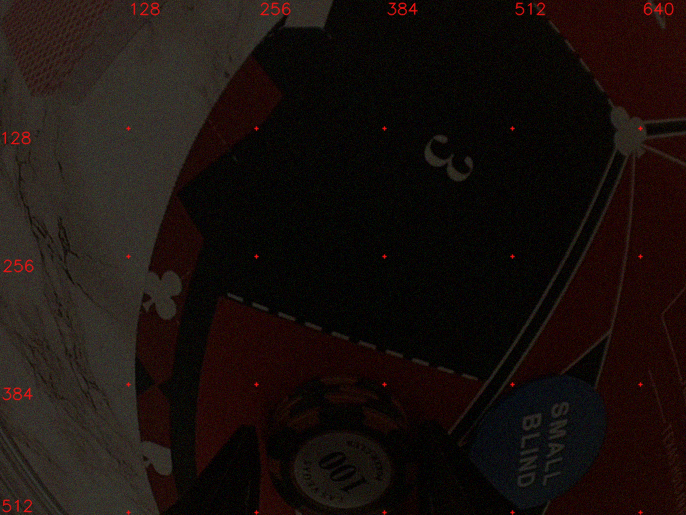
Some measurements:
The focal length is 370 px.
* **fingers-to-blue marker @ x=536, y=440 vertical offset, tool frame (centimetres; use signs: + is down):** 0.2
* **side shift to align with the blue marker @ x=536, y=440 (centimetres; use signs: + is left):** -5.9
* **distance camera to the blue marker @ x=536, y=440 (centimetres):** 9.0
